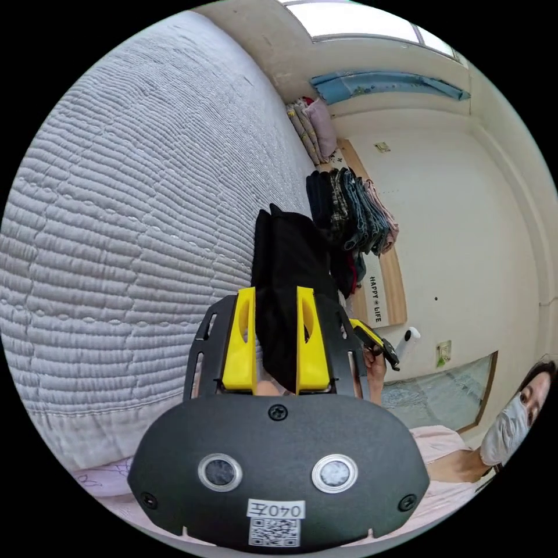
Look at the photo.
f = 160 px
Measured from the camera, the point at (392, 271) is 1.256m away.
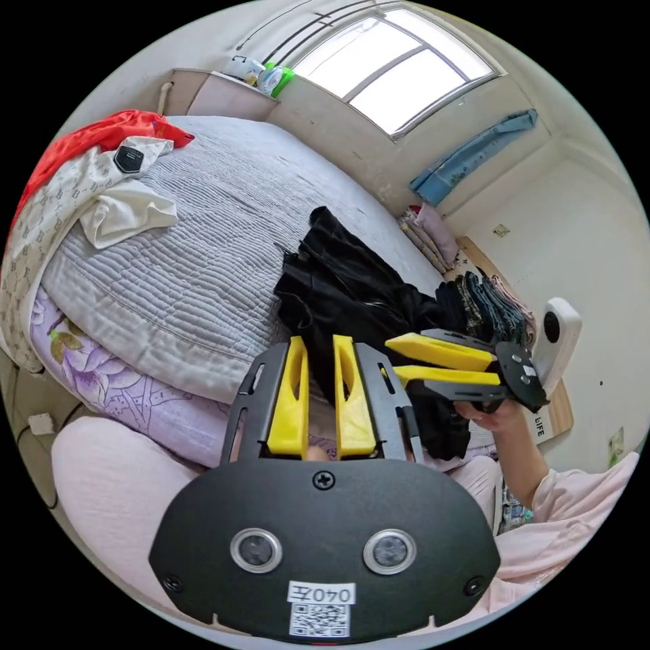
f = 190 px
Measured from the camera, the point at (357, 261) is 0.452m away.
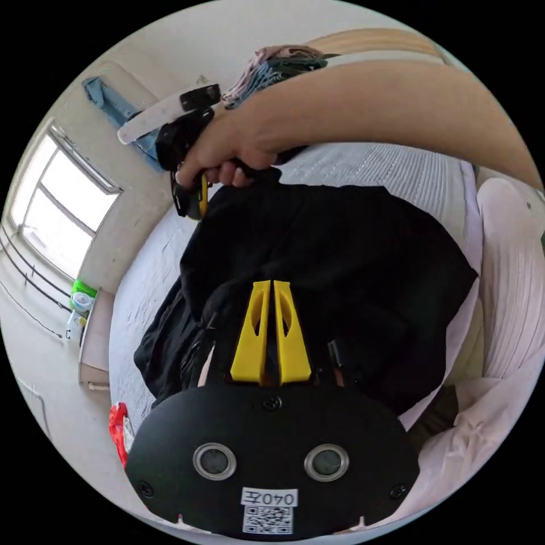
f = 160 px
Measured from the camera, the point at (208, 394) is 0.046m away.
